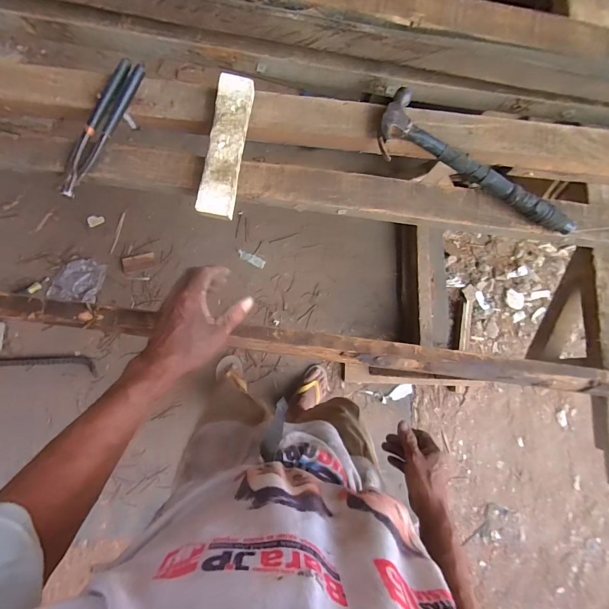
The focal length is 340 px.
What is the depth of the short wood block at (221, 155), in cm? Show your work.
Edges: (238, 75), (212, 216)
Actual size parallel to the image plane ~ 20.3 cm
Size in pixels = sqrt((238 - 212)**2 + (216 - 75)**2) = 143 px
Distance = focal length * actual size / size in pixels = 340 * 20.3 / 143 = 48.3 cm
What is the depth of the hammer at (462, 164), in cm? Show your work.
Edges: (392, 97), (565, 235)
Actual size parallel to the image plane ~ 33.7 cm
Size in pixels = sqrt((565 - 392)**2 + (235 - 97)**2) = 221 px
Distance = focal length * actual size / size in pixels = 340 * 33.7 / 221 = 51.8 cm
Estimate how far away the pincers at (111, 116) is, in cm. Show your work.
Edges: (135, 64), (67, 197)
Actual size parallel to the image plane ~ 21.4 cm
Size in pixels = sqrt((135 - 67)**2 + (197 - 64)**2) = 149 px
Distance = focal length * actual size / size in pixels = 340 * 21.4 / 149 = 48.8 cm
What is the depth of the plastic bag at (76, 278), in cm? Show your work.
Edges: (50, 282), (103, 282)
Actual size parallel to the image plane ~ 19.4 cm
Size in pixels = 103 - 50 = 53 px
Distance = focal length * actual size / size in pixels = 340 * 19.4 / 53 = 124.5 cm
